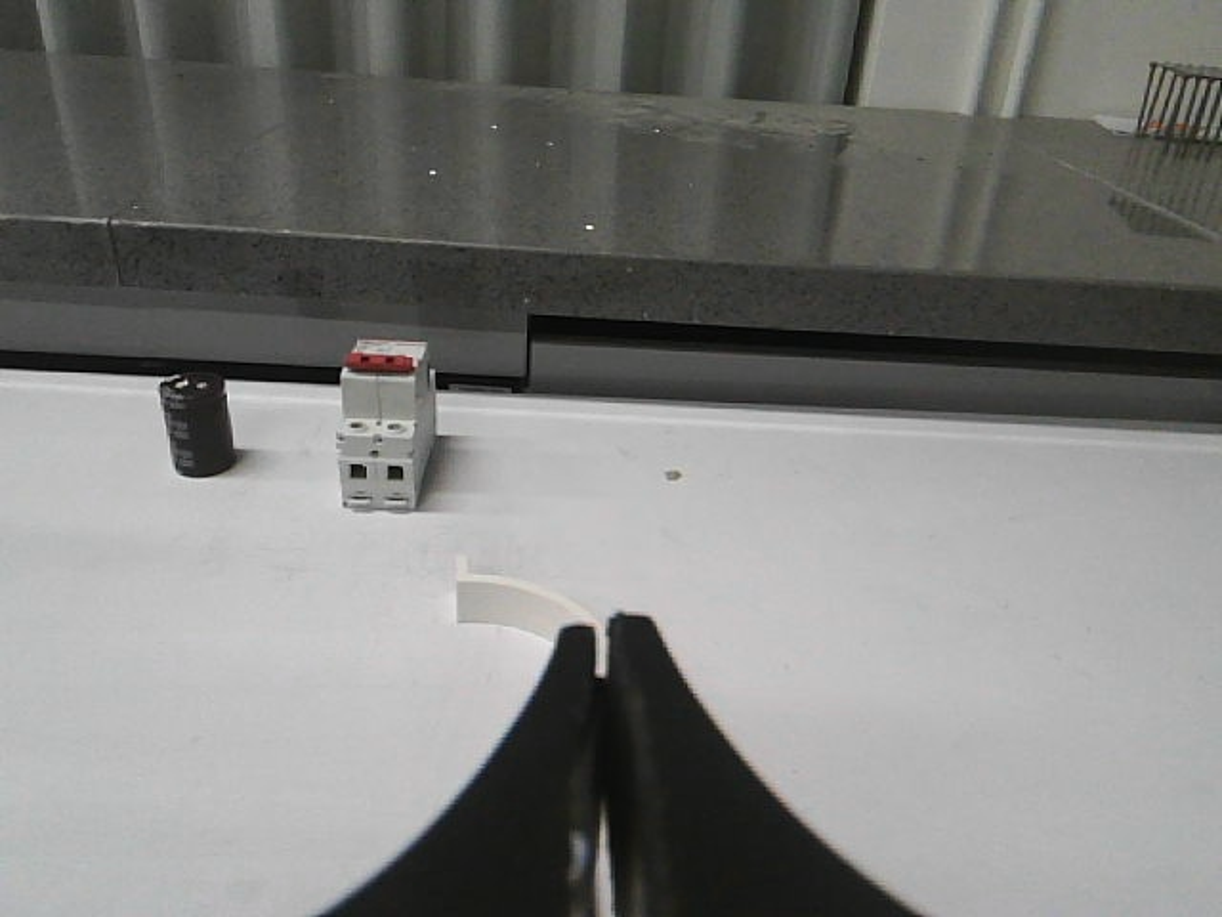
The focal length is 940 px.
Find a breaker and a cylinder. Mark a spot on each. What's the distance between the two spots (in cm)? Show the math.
Breaker: at (384, 440), depth ≈ 44.5 cm
Cylinder: at (193, 400), depth ≈ 46.1 cm
Gap in the image plane ≈ 9.8 cm
Depth gap = 46.1 - 44.5 = 1.6 cm
Total distance = sqrt(gap in the image plane^2 + depth gap^2) = sqrt(9.8^2 + 1.6^2) = 9.9 cm
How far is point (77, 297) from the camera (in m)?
0.558
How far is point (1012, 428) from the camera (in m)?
0.596
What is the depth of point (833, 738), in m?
0.354
